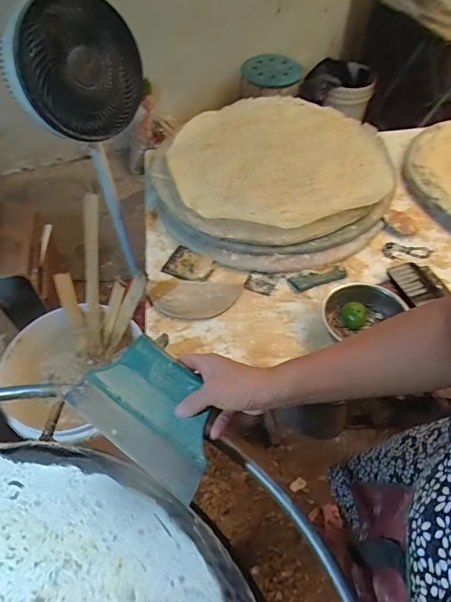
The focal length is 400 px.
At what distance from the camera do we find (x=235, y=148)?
113.7 cm

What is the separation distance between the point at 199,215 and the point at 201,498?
0.718 metres

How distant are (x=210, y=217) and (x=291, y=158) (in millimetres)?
335

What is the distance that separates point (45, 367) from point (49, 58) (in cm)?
64.0

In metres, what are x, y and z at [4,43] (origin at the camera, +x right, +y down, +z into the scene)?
(-0.427, -0.498, 0.773)

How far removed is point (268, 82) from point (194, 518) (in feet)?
7.006

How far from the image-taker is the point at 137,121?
2.161 metres

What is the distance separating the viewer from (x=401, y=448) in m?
0.587

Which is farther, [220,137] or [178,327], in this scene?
[220,137]

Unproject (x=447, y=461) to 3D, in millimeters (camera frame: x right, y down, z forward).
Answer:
(157, 114, 284)

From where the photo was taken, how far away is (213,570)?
1.419ft

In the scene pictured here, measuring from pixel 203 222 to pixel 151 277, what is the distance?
0.587 ft

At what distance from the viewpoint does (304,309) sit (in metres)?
0.869

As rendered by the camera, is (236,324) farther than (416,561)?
Yes

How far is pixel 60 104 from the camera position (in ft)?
2.768

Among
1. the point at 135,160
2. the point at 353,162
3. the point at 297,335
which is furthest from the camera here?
the point at 135,160

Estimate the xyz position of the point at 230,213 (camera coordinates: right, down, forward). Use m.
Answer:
(0.013, -0.207, 0.951)

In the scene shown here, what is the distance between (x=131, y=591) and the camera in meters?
0.420

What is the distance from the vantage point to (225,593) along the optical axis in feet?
1.382

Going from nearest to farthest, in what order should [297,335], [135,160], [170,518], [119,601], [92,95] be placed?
[119,601]
[170,518]
[297,335]
[92,95]
[135,160]

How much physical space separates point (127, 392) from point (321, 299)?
1.703 ft

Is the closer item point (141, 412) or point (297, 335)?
point (141, 412)

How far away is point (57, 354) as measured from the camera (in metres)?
0.874
